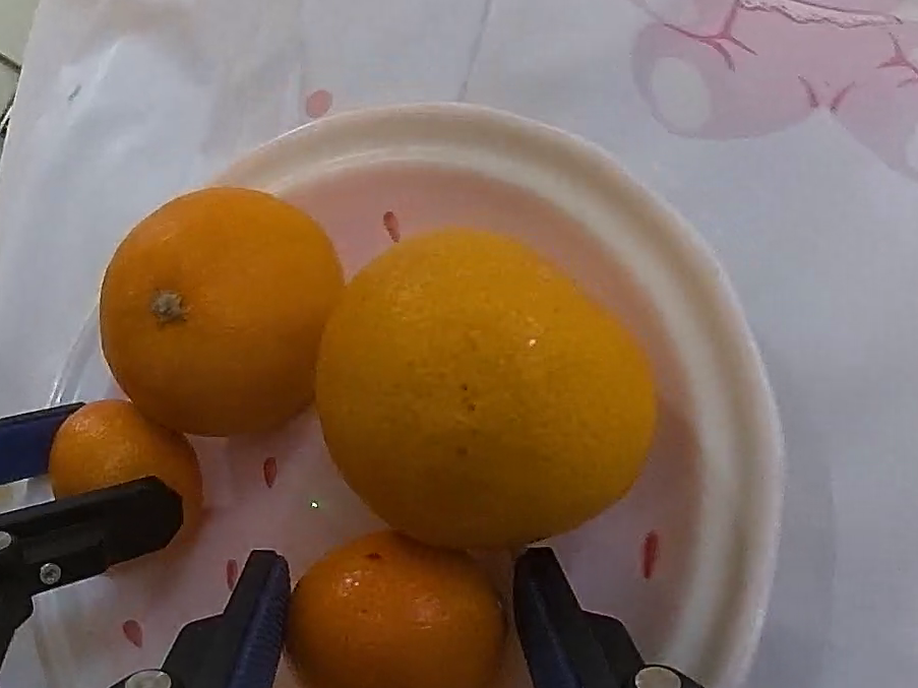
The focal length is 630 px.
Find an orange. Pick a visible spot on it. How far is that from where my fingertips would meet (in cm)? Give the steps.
Where the fingertips would meet: pixel (404, 581), depth ≈ 12.9 cm
Orange: pixel (218, 289), depth ≈ 12.8 cm
Forward = object depth - fingertip depth = 12.8 - 12.9 = -0.1 cm
Right of the fingertips ≈ -4.0 cm
Down from the fingertips ≈ -6.2 cm
Distance = √(forward² + right² + down²) = √((-0.1)² + (-4.0)² + (-6.2)²) = 7.4 cm
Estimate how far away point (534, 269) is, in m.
0.092
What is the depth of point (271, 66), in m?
0.200
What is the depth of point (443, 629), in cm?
10.0
